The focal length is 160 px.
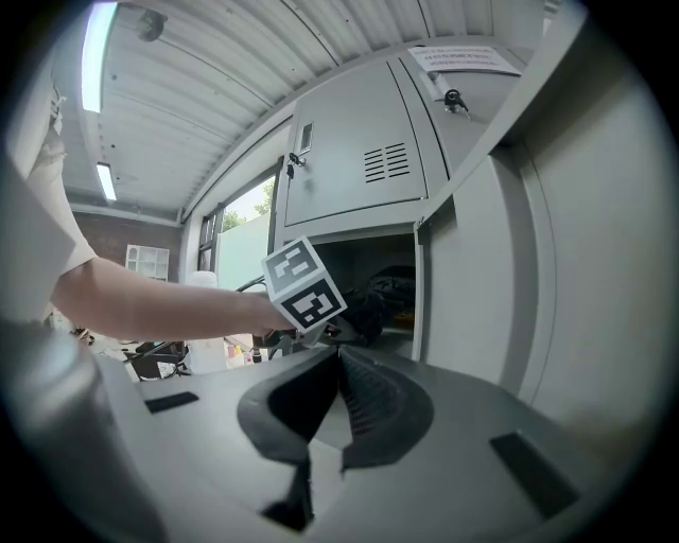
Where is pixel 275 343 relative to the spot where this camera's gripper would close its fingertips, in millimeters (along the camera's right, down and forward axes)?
(-92, 60, 118)

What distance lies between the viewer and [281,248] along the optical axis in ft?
0.606

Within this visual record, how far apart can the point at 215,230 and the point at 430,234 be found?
3044 mm

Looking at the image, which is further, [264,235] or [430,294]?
[264,235]

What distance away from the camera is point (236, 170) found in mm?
1536

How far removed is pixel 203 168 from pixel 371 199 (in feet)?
9.484

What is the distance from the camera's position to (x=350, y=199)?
0.784 ft

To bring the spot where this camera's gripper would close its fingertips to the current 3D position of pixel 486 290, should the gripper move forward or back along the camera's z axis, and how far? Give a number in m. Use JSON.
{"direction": "back", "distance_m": 0.042}

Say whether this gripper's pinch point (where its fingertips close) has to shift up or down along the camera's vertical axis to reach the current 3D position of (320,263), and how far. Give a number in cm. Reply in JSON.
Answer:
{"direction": "up", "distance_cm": 5.9}

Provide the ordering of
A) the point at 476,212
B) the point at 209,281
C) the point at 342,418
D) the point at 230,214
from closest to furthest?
the point at 476,212, the point at 342,418, the point at 209,281, the point at 230,214

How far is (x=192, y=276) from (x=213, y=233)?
1.582 m

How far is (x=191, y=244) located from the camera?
2483 mm

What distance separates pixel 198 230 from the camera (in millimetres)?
2595

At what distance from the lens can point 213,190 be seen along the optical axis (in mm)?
1853

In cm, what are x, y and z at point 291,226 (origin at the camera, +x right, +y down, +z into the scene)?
(-9.5, -8.5, 30.1)

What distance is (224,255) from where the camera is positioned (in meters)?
2.063

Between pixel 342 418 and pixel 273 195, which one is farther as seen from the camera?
pixel 273 195

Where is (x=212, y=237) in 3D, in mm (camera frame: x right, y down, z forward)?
(-2178, -561, 2308)

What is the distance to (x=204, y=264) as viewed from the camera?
2.535 metres

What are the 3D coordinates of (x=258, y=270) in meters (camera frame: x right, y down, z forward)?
(-0.832, 0.014, 1.541)

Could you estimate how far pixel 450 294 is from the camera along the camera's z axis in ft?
0.404

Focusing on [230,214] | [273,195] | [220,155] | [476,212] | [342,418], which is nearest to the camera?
[476,212]

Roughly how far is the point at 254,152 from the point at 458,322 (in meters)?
1.978

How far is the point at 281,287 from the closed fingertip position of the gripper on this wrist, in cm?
7.6

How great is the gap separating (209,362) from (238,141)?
224.7cm

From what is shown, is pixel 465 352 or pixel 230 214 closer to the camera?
pixel 465 352

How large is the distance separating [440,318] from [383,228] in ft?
0.455
